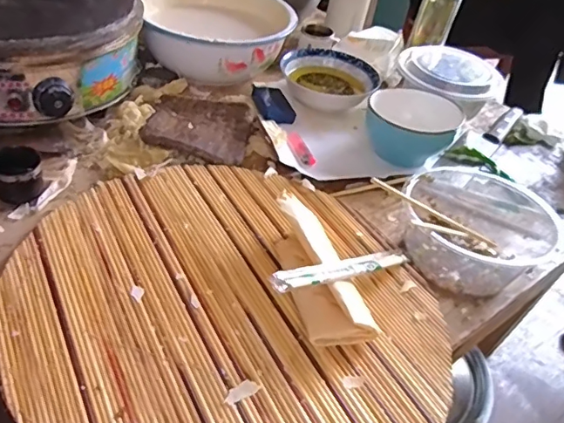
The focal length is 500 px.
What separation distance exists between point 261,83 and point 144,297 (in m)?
0.550

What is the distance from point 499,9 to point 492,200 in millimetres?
1061

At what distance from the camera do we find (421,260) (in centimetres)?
62.0

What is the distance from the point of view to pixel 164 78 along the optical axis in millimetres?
905

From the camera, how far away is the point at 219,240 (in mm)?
591

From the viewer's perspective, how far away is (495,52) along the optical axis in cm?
162.1

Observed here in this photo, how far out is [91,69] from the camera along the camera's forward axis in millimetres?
692

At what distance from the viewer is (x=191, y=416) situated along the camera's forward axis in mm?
416

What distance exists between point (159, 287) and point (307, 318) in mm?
156

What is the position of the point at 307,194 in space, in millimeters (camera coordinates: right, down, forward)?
(30, -22, 692)

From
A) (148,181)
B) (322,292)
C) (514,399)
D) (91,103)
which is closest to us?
(322,292)

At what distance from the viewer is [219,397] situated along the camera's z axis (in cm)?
43.4

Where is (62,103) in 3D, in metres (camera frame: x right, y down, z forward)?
(-0.307, -0.150, 0.662)

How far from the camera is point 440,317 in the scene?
0.565 m

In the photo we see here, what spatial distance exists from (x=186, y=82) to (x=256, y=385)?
583 millimetres

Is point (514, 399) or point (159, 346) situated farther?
point (514, 399)

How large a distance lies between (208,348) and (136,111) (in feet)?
1.362

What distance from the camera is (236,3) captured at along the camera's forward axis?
1025 mm

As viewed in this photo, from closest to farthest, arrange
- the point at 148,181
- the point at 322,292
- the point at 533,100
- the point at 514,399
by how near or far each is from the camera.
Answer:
the point at 322,292 → the point at 148,181 → the point at 514,399 → the point at 533,100

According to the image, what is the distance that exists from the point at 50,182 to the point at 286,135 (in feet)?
1.180

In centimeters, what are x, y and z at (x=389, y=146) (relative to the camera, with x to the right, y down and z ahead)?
(15.6, -9.7, 78.9)

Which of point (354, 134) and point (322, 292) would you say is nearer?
point (322, 292)
